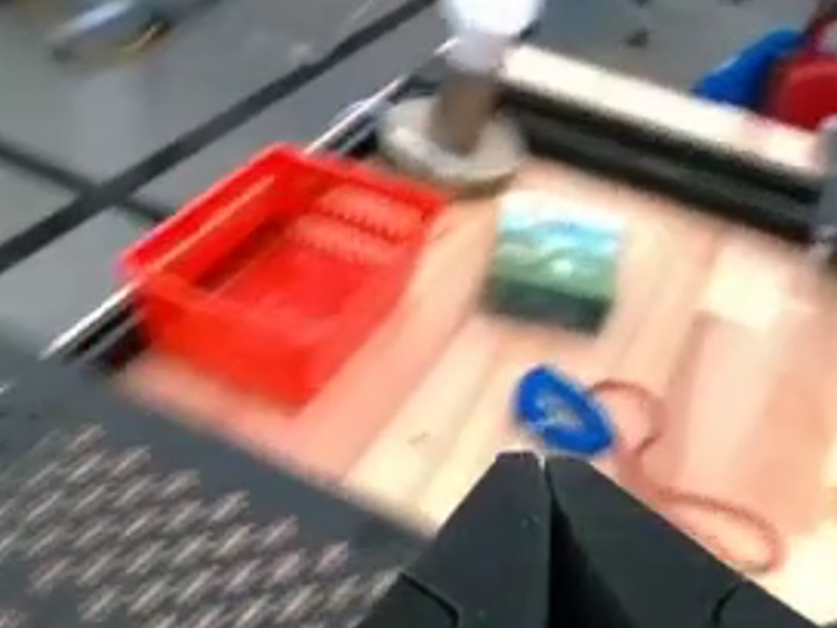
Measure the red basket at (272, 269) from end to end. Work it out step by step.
Physical size ≈ 12.0 cm
Endpoints: (182, 213), (386, 314)
Apparent size = √((386 - 182)² + (314 - 213)²) = 228 px
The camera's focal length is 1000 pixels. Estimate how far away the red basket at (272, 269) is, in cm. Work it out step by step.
Distance = focal length × physical size / apparent size = 1000 × 12.0 / 228 = 52.6 cm
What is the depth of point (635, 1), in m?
3.25
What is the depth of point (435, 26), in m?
3.08
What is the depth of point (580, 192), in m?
0.70
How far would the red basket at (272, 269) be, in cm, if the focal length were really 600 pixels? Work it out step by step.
Distance = focal length × physical size / apparent size = 600 × 12.0 / 228 = 31.6 cm
